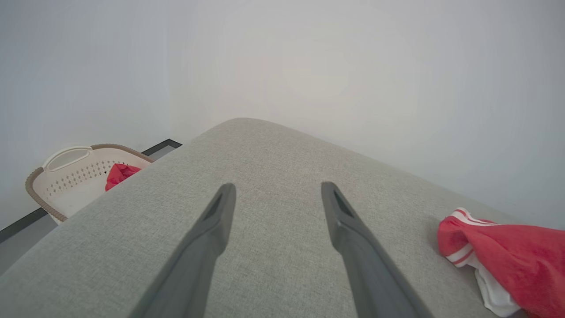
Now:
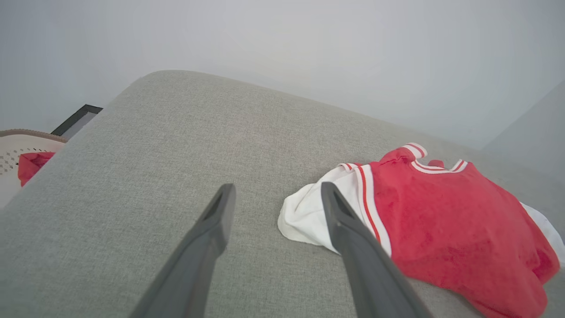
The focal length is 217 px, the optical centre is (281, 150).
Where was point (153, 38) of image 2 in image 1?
[238, 94]
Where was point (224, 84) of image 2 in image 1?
[293, 132]
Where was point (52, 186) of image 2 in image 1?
[156, 179]
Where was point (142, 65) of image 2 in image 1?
[223, 114]
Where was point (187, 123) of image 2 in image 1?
[263, 154]
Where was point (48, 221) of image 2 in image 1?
[148, 203]
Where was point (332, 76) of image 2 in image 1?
[389, 140]
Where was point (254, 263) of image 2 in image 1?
[315, 281]
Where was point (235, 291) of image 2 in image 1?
[296, 302]
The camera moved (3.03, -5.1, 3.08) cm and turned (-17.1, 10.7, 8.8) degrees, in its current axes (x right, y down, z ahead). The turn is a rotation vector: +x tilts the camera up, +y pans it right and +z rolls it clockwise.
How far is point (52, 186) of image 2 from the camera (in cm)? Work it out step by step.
In image 1: (156, 179)
Lens distortion: too large to triangulate
Depth ≈ 21.4 cm
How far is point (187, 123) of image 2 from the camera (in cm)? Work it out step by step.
In image 1: (263, 154)
Lens distortion: small
Corrected for the turn = (263, 154) rotated by (17.1, -10.7, -8.8) degrees = (215, 93)
Disparity in y = 93 − 123 = -30 px
Pixels from centre = 93 − 150 = -57 px
Depth = (focal length × move down − pixels from centre × move ahead) ÷ disparity = (217 × (-5.1) − (-57) × 3.08) ÷ (-30) = (-1106.7 − (-175.56)) ÷ (-30) = -931.14 ÷ (-30) = 31.0 cm
